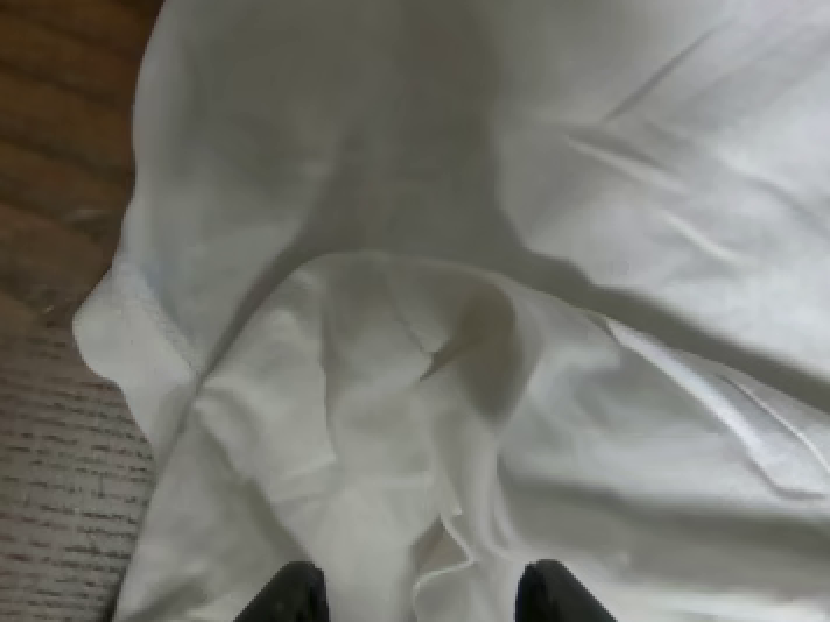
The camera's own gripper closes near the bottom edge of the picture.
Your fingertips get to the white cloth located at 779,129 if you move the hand 0.08 m to the right, 0.04 m up and 0.10 m forward.
